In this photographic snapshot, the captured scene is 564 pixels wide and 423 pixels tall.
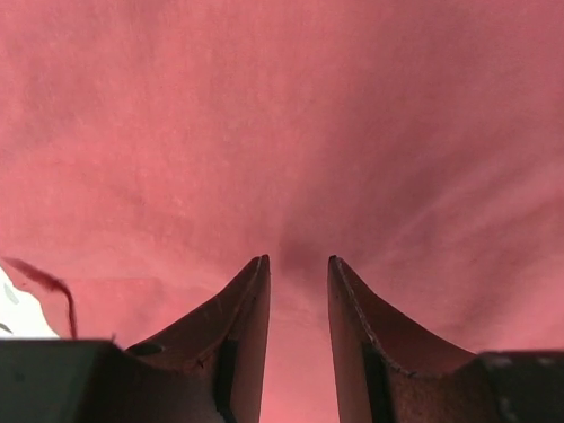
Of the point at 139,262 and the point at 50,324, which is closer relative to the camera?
the point at 139,262

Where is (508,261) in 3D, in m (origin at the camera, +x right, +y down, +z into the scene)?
(0.076, 0.017, 0.145)

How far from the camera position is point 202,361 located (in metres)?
0.065

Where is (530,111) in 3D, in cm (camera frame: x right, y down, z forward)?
(6.8, -2.7, 11.8)

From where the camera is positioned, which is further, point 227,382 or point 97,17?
point 97,17

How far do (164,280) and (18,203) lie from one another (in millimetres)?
67

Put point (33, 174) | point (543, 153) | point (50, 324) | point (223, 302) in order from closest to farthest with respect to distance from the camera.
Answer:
point (223, 302) → point (543, 153) → point (33, 174) → point (50, 324)

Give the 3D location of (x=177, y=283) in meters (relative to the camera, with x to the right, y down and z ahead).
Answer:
(-0.044, 0.031, 0.191)

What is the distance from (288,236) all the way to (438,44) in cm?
8.2

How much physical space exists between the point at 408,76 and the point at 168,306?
0.471ft

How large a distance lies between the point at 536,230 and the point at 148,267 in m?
0.148

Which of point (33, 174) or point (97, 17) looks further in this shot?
point (33, 174)

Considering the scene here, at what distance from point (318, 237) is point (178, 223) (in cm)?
5.5

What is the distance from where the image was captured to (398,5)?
113mm

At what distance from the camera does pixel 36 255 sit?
0.198 metres

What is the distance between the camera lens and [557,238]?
0.444 ft

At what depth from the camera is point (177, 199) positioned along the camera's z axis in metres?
0.168

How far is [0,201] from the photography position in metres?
0.190

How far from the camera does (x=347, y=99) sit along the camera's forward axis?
0.130 m

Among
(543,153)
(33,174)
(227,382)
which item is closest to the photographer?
(227,382)

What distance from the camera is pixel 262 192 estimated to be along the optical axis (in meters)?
0.157

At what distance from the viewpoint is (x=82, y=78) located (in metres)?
0.150

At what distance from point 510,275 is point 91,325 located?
19.1 centimetres
